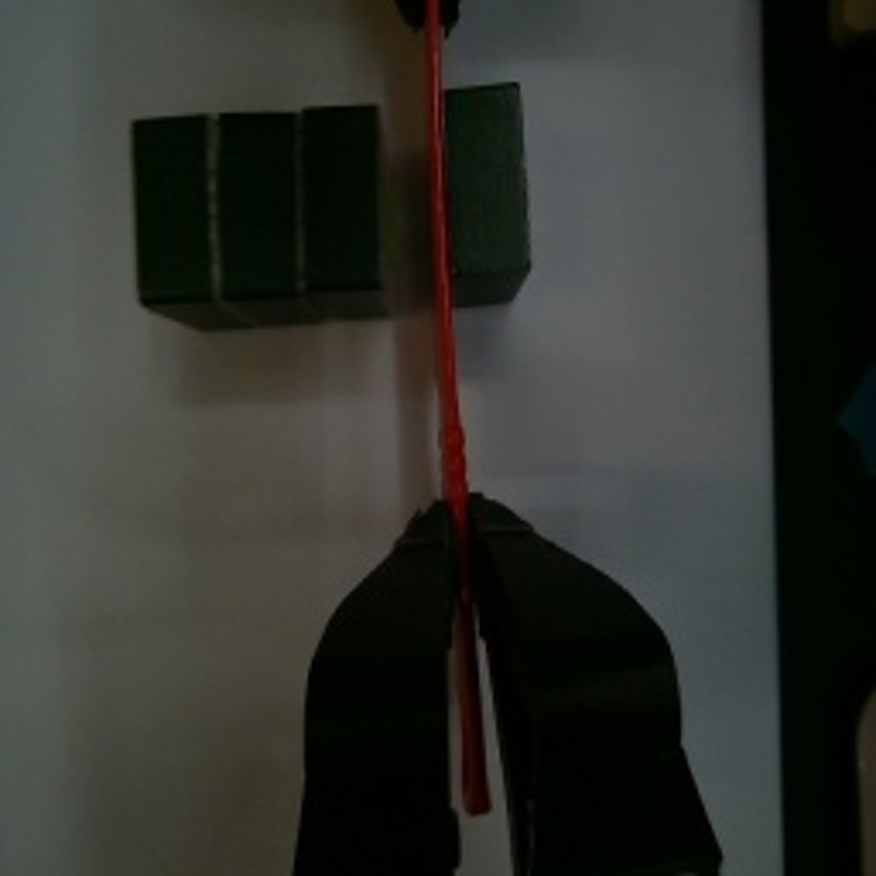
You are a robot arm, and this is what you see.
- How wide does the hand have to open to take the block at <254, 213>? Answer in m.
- 0.015 m
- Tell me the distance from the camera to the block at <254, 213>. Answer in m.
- 0.108 m
